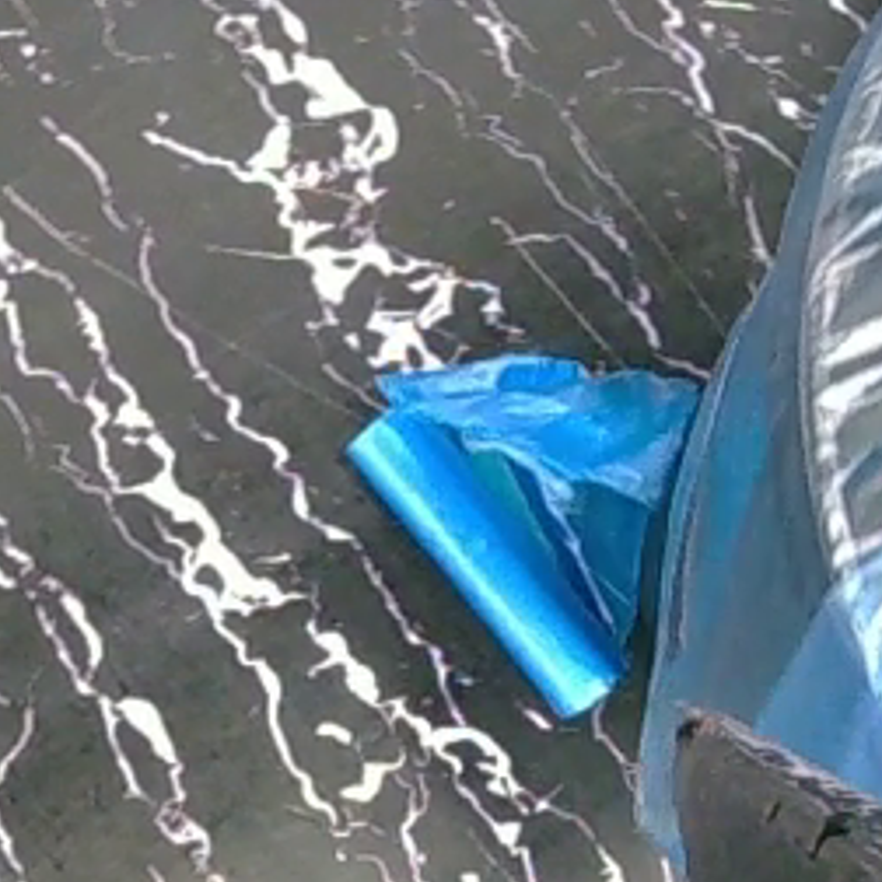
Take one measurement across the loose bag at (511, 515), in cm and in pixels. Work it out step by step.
Actual span ≈ 9.9 cm
Endpoints: (358, 471), (640, 552)
Span in pixels = √((640 - 358)² + (552 - 471)²) = 293 px
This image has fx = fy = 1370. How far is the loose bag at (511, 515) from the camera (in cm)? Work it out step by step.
Depth = focal length × actual span / span in pixels = 1370 × 9.9 / 293 = 46.3 cm
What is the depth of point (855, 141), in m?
0.205
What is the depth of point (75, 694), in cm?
47.7
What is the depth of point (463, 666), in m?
0.471
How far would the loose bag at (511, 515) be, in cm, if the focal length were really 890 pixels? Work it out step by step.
Depth = focal length × actual span / span in pixels = 890 × 9.9 / 293 = 30.1 cm
